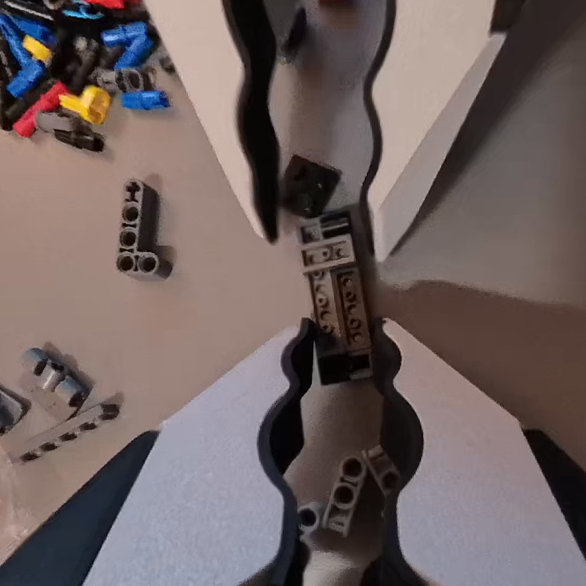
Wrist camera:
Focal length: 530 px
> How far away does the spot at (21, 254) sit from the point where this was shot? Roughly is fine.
It's 20 centimeters away.
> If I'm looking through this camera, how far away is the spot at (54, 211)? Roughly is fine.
Approximately 20 centimeters.
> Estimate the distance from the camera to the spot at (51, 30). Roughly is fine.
It's roughly 21 centimeters from the lens.
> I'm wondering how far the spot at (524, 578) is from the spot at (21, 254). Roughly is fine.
They're about 19 centimeters apart.
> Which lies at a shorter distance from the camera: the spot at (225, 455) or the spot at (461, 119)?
The spot at (225, 455) is closest.
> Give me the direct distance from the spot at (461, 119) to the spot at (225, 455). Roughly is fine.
My estimate is 9 centimeters.
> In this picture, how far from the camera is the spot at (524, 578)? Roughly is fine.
Roughly 6 centimeters.
